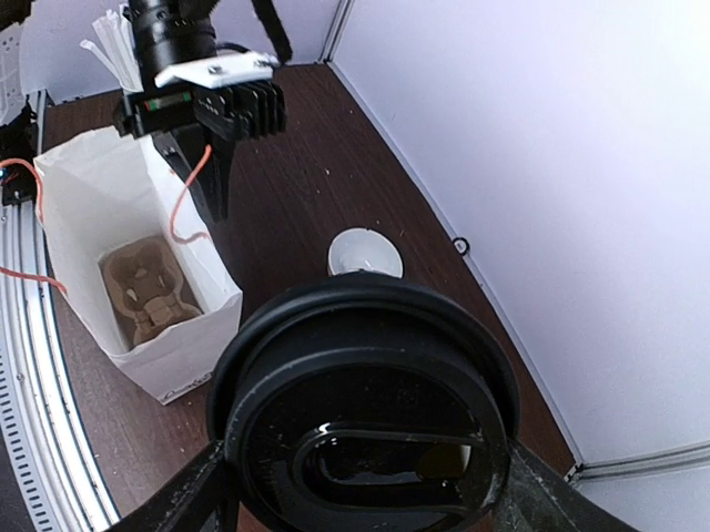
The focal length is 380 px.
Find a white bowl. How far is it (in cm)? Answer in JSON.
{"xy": [358, 249], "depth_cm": 60.4}
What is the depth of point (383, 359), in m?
0.075
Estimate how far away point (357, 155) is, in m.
0.759
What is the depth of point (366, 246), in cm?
60.2
